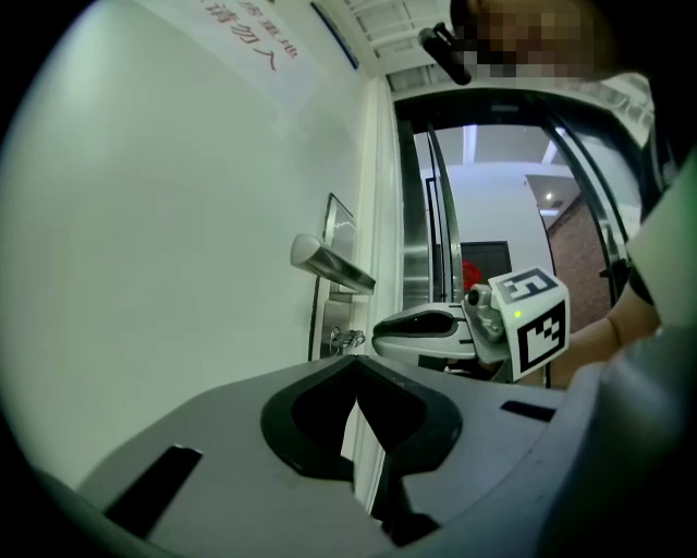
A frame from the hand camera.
The range from the camera to the spot at pixel (313, 358) is 18.2 cm.
In the comparison between the spot at pixel (343, 350) and the spot at pixel (229, 203), the closer to the camera is the spot at pixel (229, 203).
The distance from the camera to the spot at pixel (498, 326) is 12.3 cm.
